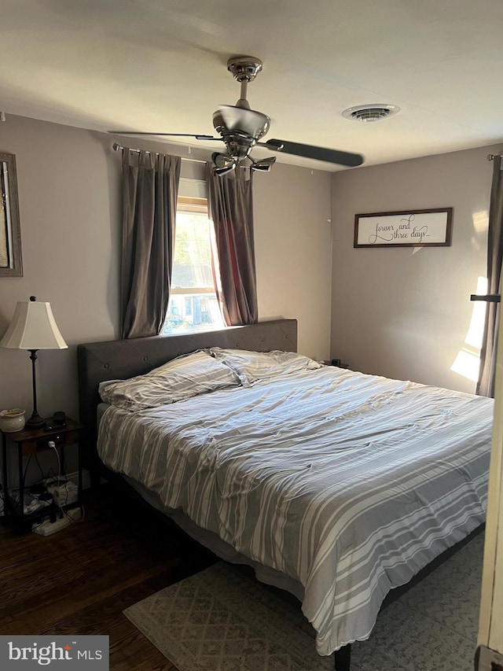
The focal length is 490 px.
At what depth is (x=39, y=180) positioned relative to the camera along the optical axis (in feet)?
10.6

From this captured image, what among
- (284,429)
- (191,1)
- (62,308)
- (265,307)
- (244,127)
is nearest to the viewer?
(191,1)

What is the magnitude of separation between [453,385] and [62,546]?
3446 mm

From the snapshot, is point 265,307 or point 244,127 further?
point 265,307

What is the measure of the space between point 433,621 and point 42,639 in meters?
1.74

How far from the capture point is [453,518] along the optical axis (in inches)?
88.0

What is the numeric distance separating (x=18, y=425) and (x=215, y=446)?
4.39 feet

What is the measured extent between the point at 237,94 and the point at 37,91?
1127mm

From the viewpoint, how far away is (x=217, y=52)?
2203mm

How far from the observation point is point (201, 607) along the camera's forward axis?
2.33m

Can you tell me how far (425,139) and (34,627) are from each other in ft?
13.2

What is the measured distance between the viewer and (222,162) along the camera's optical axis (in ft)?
8.16

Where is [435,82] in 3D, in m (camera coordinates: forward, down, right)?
(2.58, -1.33, 0.97)

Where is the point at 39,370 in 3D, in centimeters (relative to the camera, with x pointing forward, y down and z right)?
(333, 24, -144)

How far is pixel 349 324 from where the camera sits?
17.3ft

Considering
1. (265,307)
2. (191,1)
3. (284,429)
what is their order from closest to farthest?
(191,1) → (284,429) → (265,307)

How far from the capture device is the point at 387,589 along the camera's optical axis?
1.91 meters

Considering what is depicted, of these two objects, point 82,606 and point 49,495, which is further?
point 49,495

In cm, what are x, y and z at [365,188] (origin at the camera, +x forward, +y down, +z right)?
(494, -148, 115)

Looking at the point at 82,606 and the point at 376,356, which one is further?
the point at 376,356

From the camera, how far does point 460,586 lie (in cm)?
247

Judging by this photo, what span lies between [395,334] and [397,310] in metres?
0.24

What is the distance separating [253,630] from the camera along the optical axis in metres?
2.18
